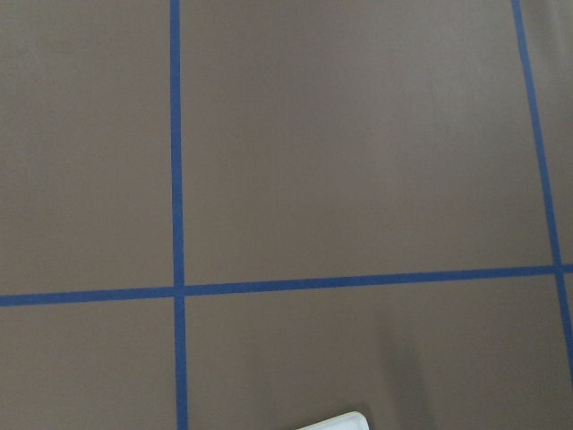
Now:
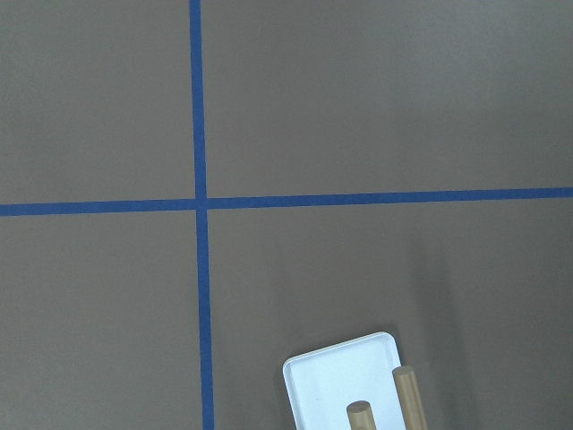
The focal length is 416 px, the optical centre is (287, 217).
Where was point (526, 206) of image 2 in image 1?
[487, 285]
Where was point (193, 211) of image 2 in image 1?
[171, 299]
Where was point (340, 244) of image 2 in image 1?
[312, 326]
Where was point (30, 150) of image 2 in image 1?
[19, 243]
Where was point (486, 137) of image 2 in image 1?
[446, 221]
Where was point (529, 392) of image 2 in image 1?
out of view
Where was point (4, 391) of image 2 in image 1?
out of view
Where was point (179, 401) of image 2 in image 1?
out of view
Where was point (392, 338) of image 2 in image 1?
[364, 417]
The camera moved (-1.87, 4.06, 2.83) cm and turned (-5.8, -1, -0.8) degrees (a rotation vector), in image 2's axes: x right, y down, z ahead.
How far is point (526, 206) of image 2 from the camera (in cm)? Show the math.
In image 1: (487, 285)
Lens distortion: small
With the camera's turn undone = (487, 285) rotated by (5.8, 1, 0.8) degrees = (493, 246)
Disparity in y = 246 - 206 = 40 px
Pixels from centre = 246 - 217 = 29 px
Depth = (focal length · move down - pixels from centre · move ahead) / disparity = (416 · 4.06 - 29 · 2.83) / 40 = (1688.96 - 82.07) / 40 = 1606.89 / 40 = 40.2 cm
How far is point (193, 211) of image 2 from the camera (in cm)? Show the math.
In image 1: (171, 299)
Lens distortion: small
With the camera's turn undone = (171, 299) rotated by (5.8, 1, 0.8) degrees = (180, 254)
Disparity in y = 254 - 211 = 43 px
Pixels from centre = 254 - 217 = 37 px
Depth = (focal length · move down - pixels from centre · move ahead) / disparity = (416 · 4.06 - 37 · 2.83) / 43 = (1688.96 - 104.71) / 43 = 1584.25 / 43 = 36.8 cm
